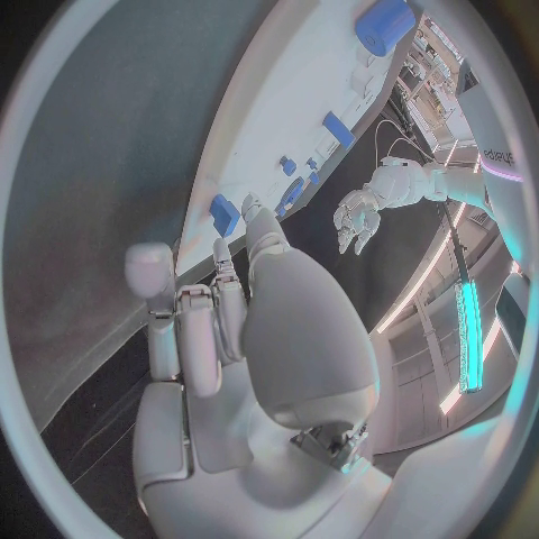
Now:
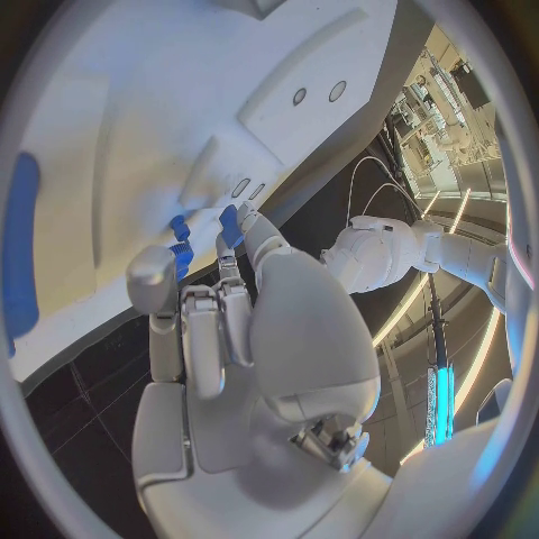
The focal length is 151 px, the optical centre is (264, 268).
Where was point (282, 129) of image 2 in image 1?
[347, 121]
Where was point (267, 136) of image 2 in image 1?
[343, 125]
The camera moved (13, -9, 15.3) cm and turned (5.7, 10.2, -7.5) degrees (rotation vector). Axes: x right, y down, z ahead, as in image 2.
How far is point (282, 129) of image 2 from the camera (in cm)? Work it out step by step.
Same point in image 1: (347, 121)
Lens distortion: too large to triangulate
Depth by eye ≈ 10.6 cm
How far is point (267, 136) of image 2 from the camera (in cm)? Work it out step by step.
Same point in image 1: (343, 125)
Lens distortion: too large to triangulate
Depth by eye ≈ 10.3 cm
